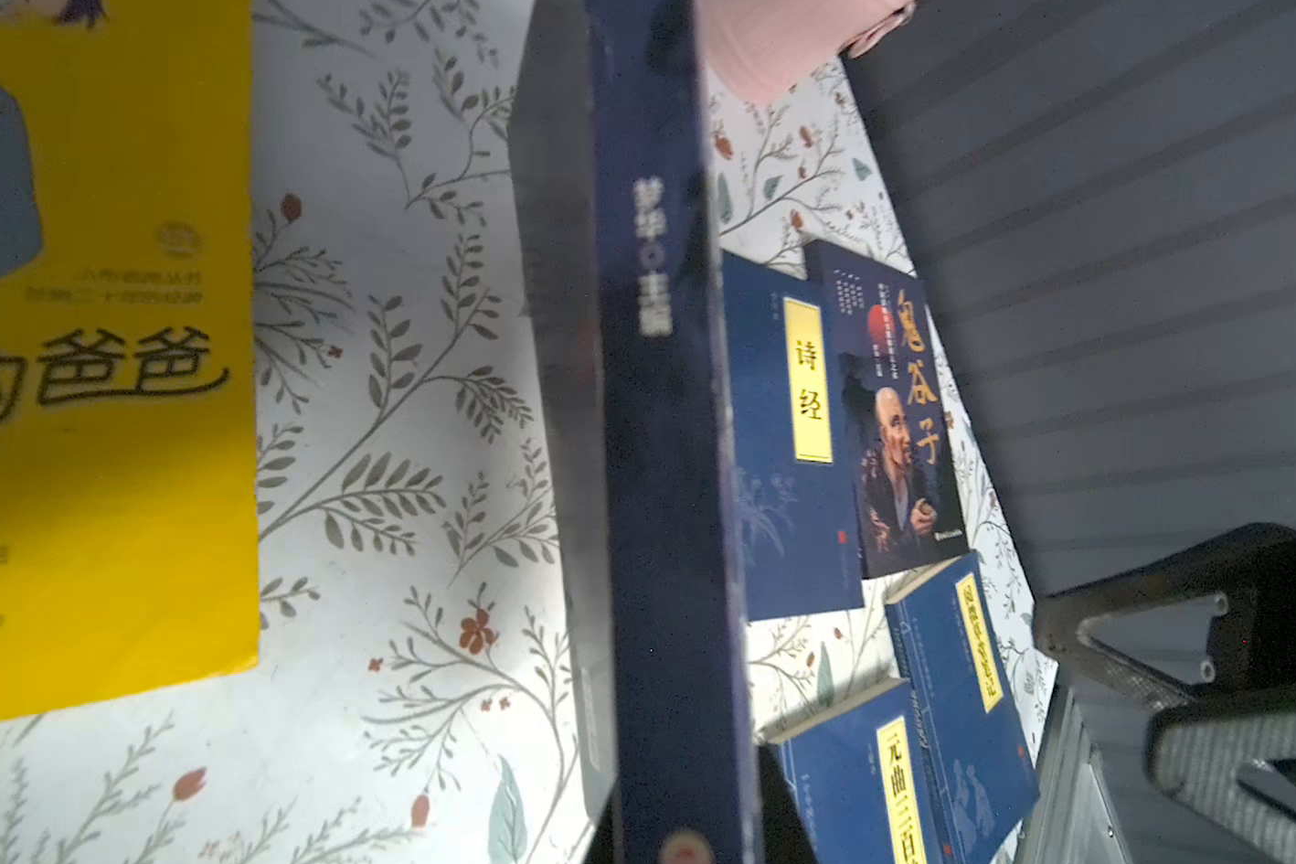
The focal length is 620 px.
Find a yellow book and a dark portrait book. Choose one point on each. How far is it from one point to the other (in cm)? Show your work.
Yellow book: at (39, 396), depth ≈ 13.6 cm
Dark portrait book: at (874, 301), depth ≈ 44.5 cm
Difference across the image ≈ 28.7 cm
Depth difference = 44.5 - 13.6 = 30.9 cm
Distance = √(difference across the image² + depth difference²) = √(28.7² + 30.9²) = 42.2 cm
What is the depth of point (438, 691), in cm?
20.0
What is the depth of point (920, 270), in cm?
57.1
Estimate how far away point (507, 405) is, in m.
0.235
